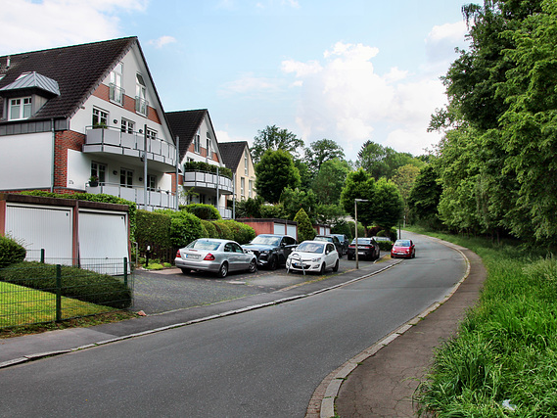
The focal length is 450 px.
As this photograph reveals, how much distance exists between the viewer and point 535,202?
666 inches

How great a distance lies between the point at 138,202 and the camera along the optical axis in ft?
87.6

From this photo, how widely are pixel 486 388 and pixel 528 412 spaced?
0.69 metres

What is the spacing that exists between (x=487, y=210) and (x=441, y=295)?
1726 cm

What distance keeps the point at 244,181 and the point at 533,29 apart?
4112 cm

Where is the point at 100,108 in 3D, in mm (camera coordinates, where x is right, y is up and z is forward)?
(-10656, 6028, 26653)

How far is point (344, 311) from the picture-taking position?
38.2 feet

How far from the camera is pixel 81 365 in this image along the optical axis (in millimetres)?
6388

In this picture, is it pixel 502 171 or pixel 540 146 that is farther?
pixel 502 171

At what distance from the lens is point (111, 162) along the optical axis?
2741 centimetres

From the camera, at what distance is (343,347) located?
7.71m

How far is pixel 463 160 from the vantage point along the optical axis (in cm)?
3731

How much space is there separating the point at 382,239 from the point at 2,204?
4527 centimetres

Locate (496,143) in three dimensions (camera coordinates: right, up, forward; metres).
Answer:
(9.66, 2.90, 19.87)

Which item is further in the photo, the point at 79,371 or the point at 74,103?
the point at 74,103

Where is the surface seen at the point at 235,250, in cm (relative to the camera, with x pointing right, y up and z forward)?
(-190, -182, 1974)

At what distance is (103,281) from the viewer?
10.4 metres

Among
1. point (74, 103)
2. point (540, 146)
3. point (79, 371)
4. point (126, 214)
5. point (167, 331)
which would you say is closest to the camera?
point (79, 371)

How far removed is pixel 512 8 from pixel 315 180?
193ft

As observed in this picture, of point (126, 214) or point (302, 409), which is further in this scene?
point (126, 214)

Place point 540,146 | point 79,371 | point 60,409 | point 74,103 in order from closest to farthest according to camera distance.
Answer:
point 60,409 < point 79,371 < point 540,146 < point 74,103

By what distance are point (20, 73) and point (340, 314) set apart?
2696cm

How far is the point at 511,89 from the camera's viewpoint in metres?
17.4
